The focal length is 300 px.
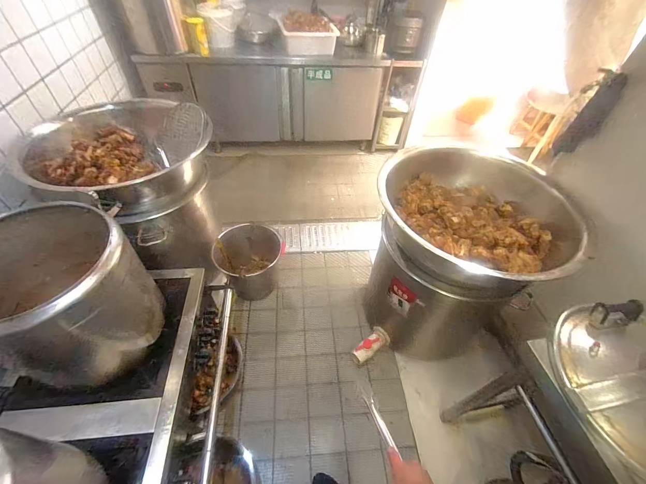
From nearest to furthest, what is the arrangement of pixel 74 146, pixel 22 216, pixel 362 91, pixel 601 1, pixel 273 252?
1. pixel 22 216
2. pixel 601 1
3. pixel 74 146
4. pixel 273 252
5. pixel 362 91

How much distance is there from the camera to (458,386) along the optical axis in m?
1.345

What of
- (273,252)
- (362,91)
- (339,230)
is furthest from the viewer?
(362,91)

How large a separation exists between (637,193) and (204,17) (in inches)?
103.33

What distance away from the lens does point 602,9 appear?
107.2 centimetres

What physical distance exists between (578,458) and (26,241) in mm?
1669

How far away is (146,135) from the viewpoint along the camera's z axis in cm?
143.6

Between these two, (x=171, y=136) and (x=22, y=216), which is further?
(x=171, y=136)

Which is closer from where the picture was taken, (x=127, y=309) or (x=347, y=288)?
(x=127, y=309)

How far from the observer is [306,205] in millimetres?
2303

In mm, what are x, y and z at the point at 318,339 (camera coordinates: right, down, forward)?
(-23, 519, 1571)

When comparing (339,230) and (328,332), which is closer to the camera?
(328,332)

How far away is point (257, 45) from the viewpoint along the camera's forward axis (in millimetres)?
2392

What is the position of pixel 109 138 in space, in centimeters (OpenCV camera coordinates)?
(-102.8, -50.1, 142.5)

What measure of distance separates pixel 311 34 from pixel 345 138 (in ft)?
2.824

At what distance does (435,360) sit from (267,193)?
5.564 ft

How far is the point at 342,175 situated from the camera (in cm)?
270.7

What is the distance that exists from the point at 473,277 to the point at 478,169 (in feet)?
1.755

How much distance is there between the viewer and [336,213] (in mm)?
2248

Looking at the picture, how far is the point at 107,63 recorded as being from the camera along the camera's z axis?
75.51 inches

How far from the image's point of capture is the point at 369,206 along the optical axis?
2.402 m

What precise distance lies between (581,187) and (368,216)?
4.280ft

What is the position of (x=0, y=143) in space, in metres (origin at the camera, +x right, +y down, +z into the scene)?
(-1.255, -0.384, 1.150)
